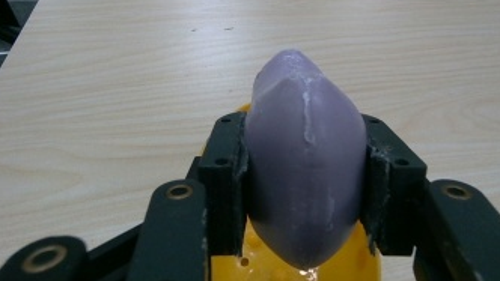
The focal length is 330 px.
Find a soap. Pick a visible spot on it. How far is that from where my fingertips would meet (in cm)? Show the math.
Where the fingertips would meet: at (299, 137), depth ≈ 11.4 cm
Soap: at (304, 129), depth ≈ 7.2 cm
Forward = object depth - fingertip depth = 7.2 - 11.4 = -4.2 cm
Right of the fingertips ≈ -0.2 cm
Down from the fingertips ≈ -0.4 cm
Distance = √(forward² + right² + down²) = √((-4.2)² + (-0.2)² + (-0.4)²) = 4.2 cm
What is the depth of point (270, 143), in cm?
7.7
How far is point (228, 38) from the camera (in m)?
0.309
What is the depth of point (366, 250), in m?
0.129
